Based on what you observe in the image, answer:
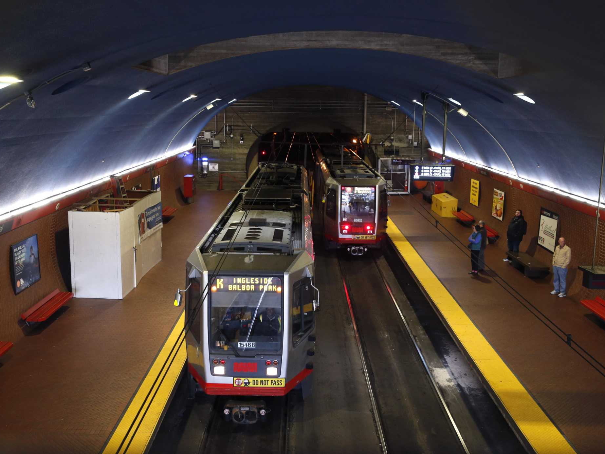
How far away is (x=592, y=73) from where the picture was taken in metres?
7.22

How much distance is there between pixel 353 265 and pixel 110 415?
32.8 feet

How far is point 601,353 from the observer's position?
10447 millimetres

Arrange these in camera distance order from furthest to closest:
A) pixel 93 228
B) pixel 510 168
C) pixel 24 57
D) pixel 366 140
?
pixel 366 140, pixel 510 168, pixel 93 228, pixel 24 57

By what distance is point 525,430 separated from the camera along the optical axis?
7.89 meters

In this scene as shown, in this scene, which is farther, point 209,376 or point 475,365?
point 475,365

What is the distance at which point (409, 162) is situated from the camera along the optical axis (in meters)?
16.9

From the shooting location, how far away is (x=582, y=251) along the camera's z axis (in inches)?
524

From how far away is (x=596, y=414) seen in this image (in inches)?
329

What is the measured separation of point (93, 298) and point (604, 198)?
38.0 ft

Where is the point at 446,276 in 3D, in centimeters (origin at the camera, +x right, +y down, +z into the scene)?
(385, 134, 1522)

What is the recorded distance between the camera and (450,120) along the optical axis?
19676 mm

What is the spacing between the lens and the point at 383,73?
16173mm

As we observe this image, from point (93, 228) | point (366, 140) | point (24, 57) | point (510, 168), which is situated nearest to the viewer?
point (24, 57)

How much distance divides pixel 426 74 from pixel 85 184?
8.95 meters

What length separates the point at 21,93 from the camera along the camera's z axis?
7.74 m

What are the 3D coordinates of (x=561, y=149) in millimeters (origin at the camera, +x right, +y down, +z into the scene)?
(5754, -1722, 12552)

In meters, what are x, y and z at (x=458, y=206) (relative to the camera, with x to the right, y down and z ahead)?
(6.66, -0.86, 24.13)

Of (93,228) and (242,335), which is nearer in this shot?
(242,335)

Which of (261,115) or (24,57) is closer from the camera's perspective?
(24,57)

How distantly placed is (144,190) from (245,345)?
38.3 ft

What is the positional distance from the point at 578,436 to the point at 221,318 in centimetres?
519

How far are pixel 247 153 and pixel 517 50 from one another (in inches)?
864
